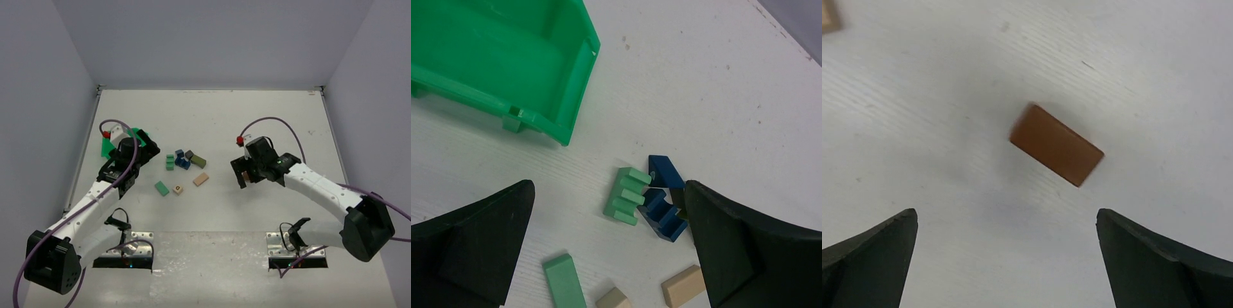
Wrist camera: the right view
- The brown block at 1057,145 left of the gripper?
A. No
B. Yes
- A.
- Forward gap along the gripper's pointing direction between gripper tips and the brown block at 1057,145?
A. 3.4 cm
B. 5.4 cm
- B.
